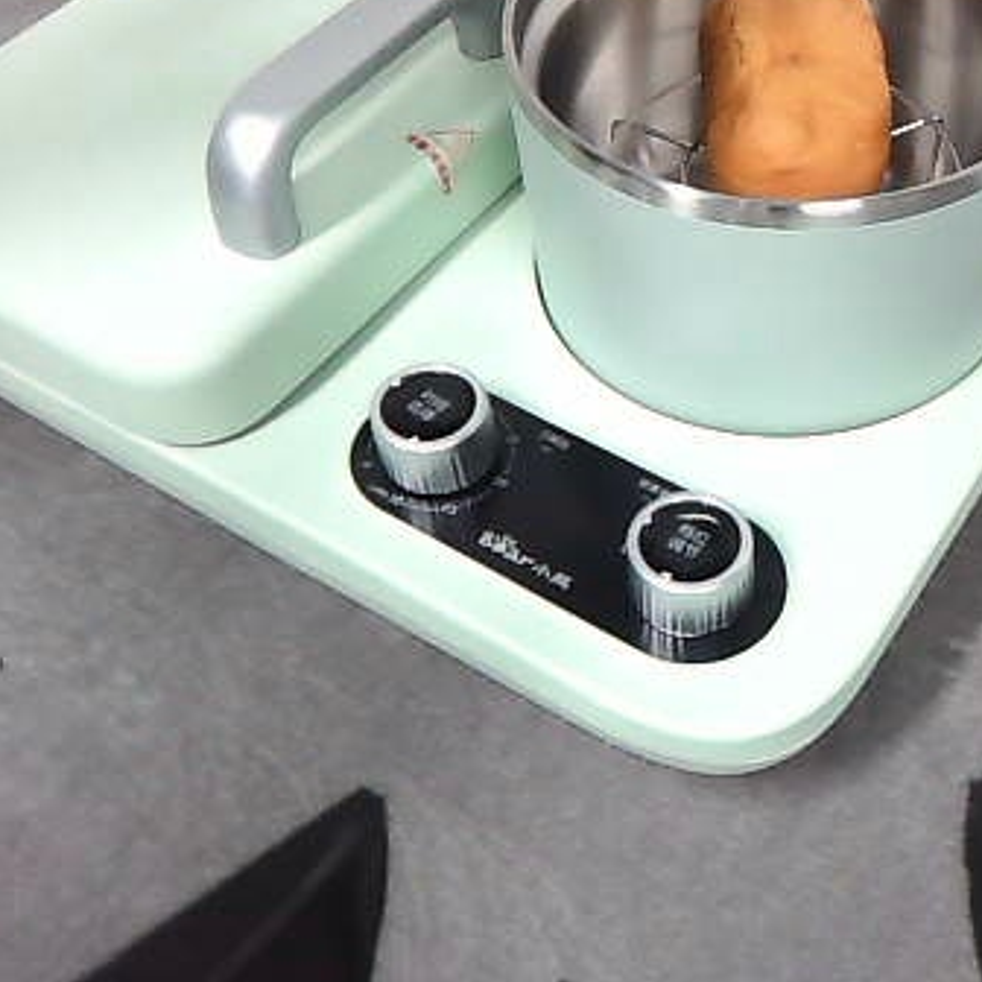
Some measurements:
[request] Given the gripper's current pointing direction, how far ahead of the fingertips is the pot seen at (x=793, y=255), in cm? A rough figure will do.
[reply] 22
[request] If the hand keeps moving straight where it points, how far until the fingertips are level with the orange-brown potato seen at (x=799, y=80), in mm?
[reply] 262
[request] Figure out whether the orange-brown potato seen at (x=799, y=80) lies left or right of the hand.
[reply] right
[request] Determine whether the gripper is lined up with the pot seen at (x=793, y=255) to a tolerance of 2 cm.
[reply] No.
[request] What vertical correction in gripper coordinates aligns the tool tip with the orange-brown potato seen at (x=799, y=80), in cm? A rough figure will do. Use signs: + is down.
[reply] -5
